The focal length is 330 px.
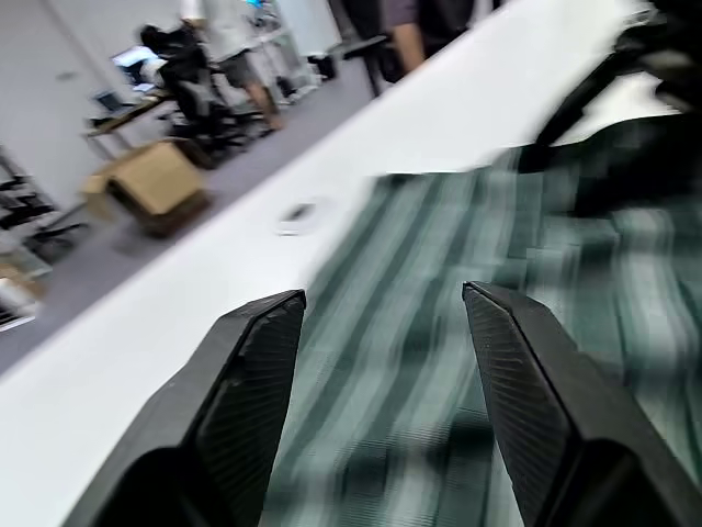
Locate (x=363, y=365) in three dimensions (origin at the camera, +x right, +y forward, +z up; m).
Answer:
(0.001, 0.205, -0.052)

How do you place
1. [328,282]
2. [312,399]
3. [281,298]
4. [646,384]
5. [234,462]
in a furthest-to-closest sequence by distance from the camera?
[328,282] > [312,399] > [646,384] > [281,298] > [234,462]

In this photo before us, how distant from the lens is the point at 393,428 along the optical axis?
0.561ft

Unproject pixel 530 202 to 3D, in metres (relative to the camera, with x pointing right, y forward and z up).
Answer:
(0.130, 0.258, 0.061)

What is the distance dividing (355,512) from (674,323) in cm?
17.4

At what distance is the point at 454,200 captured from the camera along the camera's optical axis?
0.985 ft

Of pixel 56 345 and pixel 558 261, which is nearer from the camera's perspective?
pixel 558 261

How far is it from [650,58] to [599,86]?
32 millimetres

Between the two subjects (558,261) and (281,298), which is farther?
(558,261)

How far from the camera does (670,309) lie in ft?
0.535

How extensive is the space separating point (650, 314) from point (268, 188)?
44.9 centimetres

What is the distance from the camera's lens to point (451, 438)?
0.159 m

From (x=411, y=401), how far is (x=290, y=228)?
256 mm

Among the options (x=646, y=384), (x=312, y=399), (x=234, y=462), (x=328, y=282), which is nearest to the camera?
(x=234, y=462)

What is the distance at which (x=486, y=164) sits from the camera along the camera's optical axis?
0.325m

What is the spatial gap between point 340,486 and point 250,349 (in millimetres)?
128

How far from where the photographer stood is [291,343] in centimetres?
8.9

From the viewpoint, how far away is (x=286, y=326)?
8.6 cm

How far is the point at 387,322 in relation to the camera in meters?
0.226

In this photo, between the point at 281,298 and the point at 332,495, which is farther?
the point at 332,495

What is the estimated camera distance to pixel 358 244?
0.306 meters

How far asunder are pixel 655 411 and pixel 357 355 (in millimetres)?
147

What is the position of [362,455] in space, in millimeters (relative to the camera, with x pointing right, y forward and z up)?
(0, 166, -87)
